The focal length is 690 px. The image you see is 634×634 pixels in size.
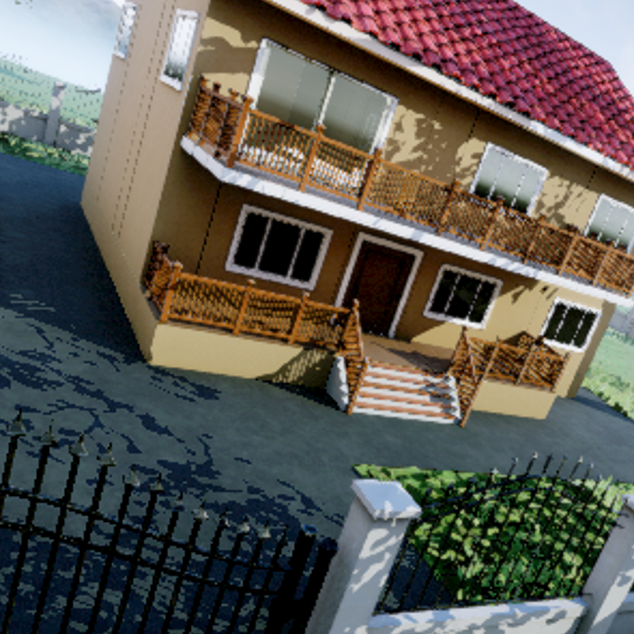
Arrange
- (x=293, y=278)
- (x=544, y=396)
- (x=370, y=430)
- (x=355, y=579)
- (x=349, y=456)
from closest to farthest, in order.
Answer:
(x=355, y=579) → (x=349, y=456) → (x=370, y=430) → (x=293, y=278) → (x=544, y=396)

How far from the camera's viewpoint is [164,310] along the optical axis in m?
12.9

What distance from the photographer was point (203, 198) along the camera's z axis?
47.3 feet

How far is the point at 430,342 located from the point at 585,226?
536cm

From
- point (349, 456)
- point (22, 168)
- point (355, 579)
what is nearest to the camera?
point (355, 579)

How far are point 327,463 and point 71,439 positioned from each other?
12.2 feet

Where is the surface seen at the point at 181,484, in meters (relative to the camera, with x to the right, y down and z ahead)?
(-1.72, 2.26, 9.52)

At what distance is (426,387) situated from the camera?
1495 cm

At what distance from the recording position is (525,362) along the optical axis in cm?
1632

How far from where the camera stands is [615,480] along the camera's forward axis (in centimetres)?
1448

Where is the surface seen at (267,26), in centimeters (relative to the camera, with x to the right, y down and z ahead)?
(-75, -526, 1369)

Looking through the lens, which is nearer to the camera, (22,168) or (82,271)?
(82,271)

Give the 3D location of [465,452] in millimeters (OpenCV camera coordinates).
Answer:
(3014, 2747, 13448)

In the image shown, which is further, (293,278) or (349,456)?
(293,278)

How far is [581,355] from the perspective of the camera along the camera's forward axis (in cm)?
1966

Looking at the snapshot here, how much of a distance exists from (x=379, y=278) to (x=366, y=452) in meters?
5.46

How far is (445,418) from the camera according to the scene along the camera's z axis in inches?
577

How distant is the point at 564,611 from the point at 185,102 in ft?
36.0

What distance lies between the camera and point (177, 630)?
22.7 ft

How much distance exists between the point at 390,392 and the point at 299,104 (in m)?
11.8

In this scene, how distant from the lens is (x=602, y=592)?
6917mm

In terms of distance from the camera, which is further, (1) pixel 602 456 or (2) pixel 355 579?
(1) pixel 602 456

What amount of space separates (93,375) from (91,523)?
302 inches
